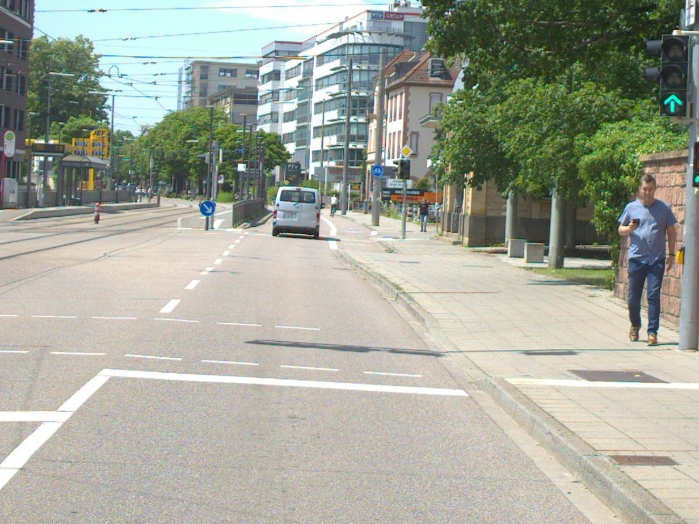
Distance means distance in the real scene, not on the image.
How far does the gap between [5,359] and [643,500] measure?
7924 millimetres

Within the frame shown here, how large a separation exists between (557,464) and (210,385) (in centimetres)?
401

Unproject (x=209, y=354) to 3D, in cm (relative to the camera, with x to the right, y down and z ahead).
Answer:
(-124, 81, 1715)

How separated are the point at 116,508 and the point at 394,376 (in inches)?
284

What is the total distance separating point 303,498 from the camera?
950cm

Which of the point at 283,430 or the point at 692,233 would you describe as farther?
the point at 692,233

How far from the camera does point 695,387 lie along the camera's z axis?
1518 centimetres

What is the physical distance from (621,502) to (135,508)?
2.45 m

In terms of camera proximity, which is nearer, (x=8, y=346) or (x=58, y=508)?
(x=58, y=508)

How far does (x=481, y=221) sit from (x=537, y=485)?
55873 millimetres

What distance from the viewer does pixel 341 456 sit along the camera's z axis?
10896 millimetres

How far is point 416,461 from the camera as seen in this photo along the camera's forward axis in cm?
1079

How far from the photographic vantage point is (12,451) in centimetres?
1051

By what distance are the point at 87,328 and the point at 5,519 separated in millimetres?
10821

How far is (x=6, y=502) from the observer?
8962 mm

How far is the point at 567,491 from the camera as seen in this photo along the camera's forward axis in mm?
10024

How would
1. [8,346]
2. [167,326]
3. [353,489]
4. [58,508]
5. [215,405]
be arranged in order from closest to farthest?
[58,508] < [353,489] < [215,405] < [8,346] < [167,326]

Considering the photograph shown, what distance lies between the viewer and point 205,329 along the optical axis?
19790mm

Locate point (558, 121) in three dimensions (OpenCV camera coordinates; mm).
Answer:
(4947, -3326, 46154)

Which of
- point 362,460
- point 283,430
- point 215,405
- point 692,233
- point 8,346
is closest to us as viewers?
point 362,460

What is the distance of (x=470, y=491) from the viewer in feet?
32.6

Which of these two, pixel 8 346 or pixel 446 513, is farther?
pixel 8 346

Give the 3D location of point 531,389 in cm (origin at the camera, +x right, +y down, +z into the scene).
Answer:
(134, 94, 1439)
